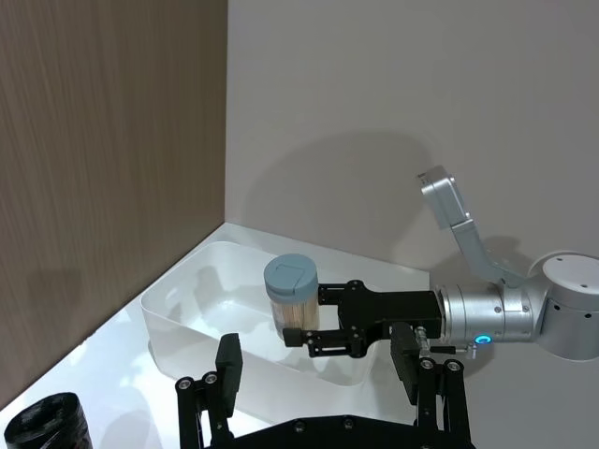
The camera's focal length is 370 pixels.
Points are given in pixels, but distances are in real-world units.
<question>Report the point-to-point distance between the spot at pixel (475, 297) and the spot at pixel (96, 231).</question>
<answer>Approx. 19.3 inches.</answer>
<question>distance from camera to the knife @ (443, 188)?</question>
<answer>Not visible.</answer>
